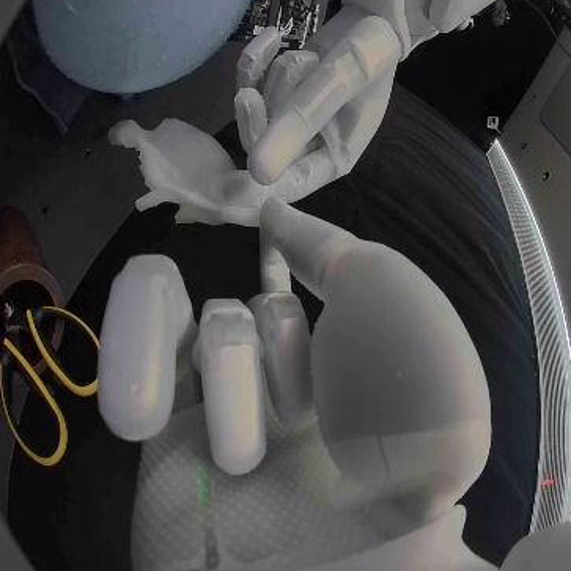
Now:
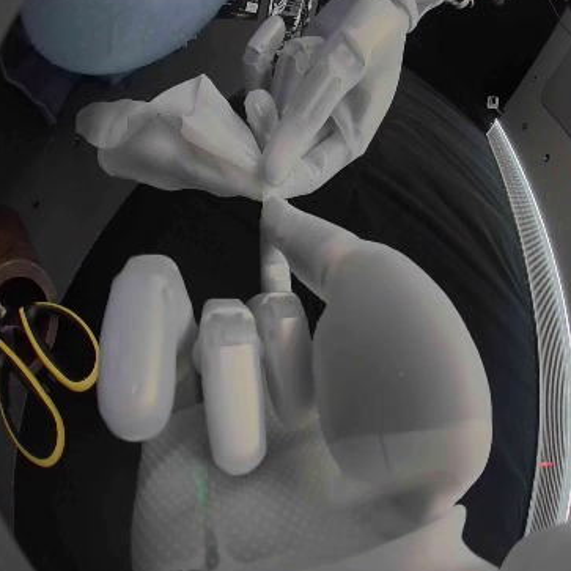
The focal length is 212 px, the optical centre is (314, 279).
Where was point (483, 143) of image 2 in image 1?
[483, 163]
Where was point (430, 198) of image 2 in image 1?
[430, 219]
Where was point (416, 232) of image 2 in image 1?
[416, 252]
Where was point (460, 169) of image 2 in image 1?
[460, 189]
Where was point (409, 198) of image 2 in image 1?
[410, 219]
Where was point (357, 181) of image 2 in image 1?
[359, 202]
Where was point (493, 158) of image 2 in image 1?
[493, 177]
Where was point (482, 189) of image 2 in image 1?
[482, 209]
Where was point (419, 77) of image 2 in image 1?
[420, 99]
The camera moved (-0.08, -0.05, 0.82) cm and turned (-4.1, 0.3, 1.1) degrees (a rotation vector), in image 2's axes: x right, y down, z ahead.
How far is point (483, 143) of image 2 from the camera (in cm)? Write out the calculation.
Match in image 1: (483, 163)
Lens distortion: too large to triangulate
Estimated depth: about 157.4 cm
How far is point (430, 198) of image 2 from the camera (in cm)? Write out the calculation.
Match in image 1: (430, 219)
Lens distortion: too large to triangulate
Estimated depth: about 88.3 cm
